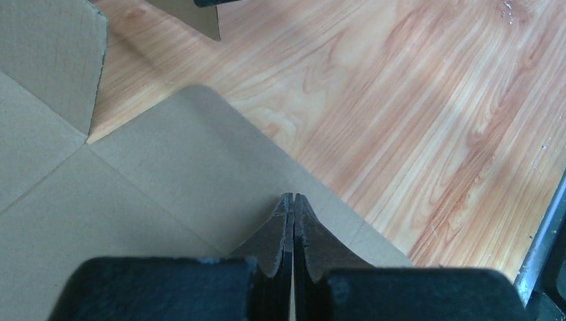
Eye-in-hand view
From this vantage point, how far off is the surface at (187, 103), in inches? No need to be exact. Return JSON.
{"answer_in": 6}
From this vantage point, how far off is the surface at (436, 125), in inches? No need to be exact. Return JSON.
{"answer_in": 8}
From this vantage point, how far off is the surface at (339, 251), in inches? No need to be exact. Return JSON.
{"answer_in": 3}
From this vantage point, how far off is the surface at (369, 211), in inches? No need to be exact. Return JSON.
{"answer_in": 7}
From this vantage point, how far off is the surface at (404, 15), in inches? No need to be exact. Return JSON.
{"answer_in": 8}
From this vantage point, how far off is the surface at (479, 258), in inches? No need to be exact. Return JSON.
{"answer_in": 7}
